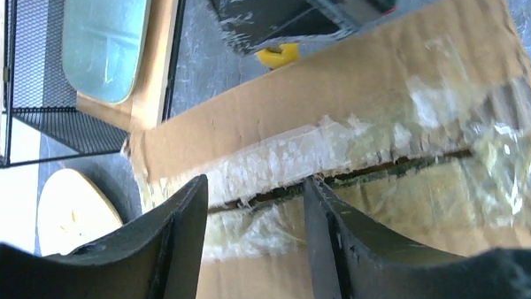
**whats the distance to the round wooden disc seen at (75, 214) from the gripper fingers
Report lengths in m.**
0.434m

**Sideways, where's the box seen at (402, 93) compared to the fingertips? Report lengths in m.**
0.056m to the right

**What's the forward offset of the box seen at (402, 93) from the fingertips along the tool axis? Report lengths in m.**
0.016m

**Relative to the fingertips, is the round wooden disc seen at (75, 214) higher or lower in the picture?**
lower

